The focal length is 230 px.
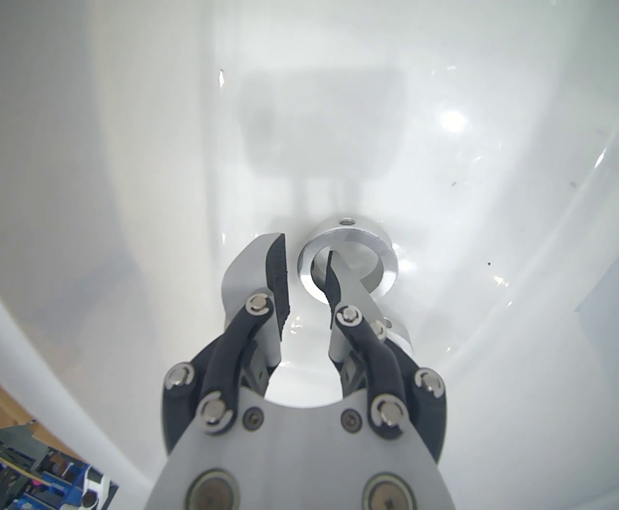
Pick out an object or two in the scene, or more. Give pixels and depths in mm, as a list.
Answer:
- metal collar (346,233): 114 mm

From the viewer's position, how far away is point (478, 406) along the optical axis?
0.615 feet

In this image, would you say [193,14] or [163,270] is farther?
[163,270]

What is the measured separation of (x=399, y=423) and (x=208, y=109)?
13.7cm

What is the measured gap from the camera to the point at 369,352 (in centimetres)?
7.6

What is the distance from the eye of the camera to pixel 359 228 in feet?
0.370

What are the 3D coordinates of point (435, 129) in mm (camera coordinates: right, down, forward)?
(56, -54, 94)

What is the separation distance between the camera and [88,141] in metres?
0.108

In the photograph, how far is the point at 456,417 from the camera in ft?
0.655

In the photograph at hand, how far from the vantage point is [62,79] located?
87mm

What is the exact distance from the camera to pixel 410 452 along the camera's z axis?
52mm

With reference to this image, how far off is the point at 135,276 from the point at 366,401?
0.549ft

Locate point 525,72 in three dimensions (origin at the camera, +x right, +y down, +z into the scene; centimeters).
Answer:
(8.6, -7.1, 7.8)

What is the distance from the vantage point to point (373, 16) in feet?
0.258

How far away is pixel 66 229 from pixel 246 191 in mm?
91

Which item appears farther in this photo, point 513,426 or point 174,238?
point 513,426

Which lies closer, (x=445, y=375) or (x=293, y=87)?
(x=293, y=87)

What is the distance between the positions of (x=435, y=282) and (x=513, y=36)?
112mm
